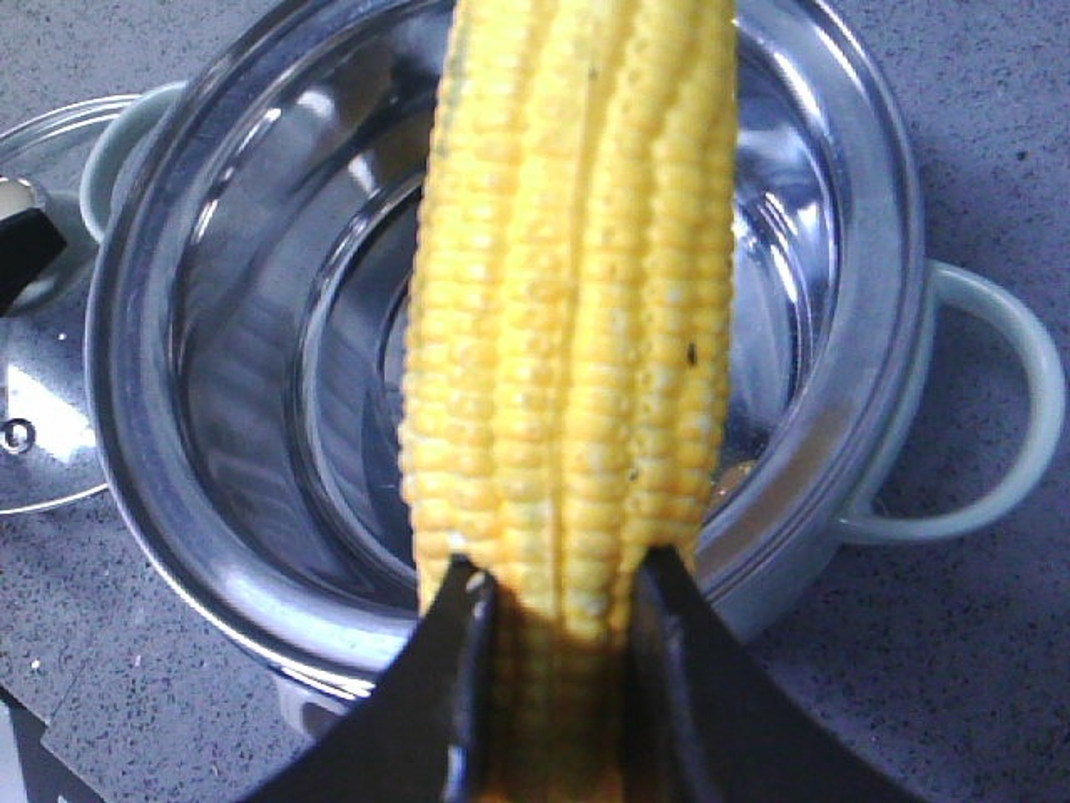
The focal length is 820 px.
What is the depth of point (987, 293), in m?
0.20
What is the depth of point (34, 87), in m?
0.51
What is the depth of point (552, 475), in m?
0.10
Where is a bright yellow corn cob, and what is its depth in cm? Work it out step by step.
Pixel: (565, 368)
Endpoints: (404, 393), (725, 405)
Size in the image = √((725 - 404)² + (405 - 393)²) = 321 px
Actual size ≈ 4.5 cm
Depth = focal length · actual size / size in the image = 820 · 4.5 / 321 = 11.5 cm
